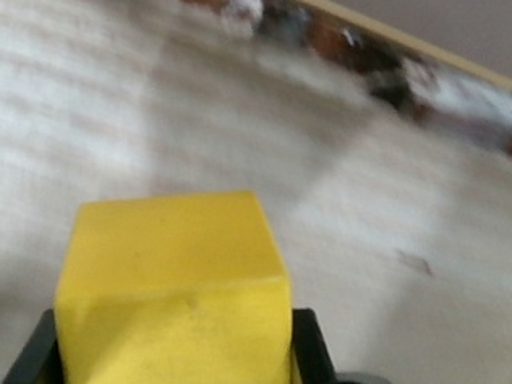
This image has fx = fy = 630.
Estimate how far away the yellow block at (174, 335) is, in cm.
13.3
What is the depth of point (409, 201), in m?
0.22
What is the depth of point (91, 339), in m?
0.13
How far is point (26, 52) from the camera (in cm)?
19.6
